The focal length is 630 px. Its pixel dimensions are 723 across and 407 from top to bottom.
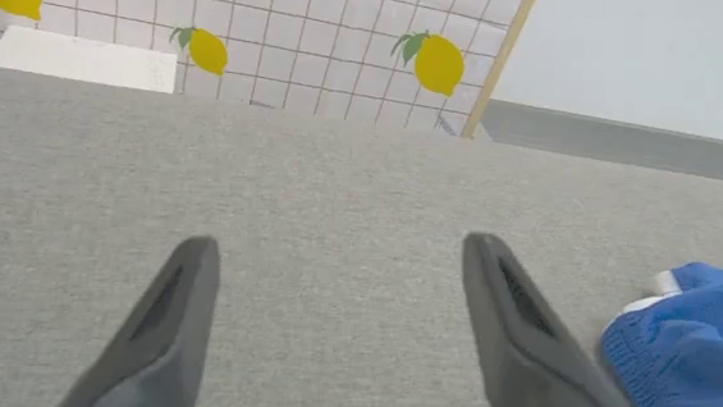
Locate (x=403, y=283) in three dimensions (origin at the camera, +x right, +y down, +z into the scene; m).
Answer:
(0.019, 0.035, 0.281)

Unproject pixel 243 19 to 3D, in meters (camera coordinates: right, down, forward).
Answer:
(-0.158, -0.248, 0.826)

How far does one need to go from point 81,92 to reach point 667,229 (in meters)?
0.37

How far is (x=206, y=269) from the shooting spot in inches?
3.90

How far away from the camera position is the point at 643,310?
269mm

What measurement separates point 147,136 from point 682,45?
1.16 m

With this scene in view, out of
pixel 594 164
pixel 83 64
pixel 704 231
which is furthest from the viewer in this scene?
pixel 83 64

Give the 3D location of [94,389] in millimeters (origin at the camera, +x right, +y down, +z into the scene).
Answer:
(-33, 23, 74)

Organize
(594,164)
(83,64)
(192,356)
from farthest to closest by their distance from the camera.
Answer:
(83,64) > (594,164) > (192,356)

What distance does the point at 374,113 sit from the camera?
95.1 centimetres

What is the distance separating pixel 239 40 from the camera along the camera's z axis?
0.84m

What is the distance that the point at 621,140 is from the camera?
132.0cm

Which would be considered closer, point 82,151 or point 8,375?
point 8,375

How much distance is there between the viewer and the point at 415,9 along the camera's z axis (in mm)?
862

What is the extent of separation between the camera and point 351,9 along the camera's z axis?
845 mm

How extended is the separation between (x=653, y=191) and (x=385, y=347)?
28.7 cm

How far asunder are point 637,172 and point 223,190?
32.7 cm

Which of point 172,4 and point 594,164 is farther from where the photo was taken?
point 172,4

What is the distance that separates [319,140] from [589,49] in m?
0.94

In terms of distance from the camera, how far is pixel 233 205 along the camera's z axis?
0.29m

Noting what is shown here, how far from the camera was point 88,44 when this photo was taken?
79.8 cm

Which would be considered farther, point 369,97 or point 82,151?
point 369,97

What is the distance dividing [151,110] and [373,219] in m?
0.15
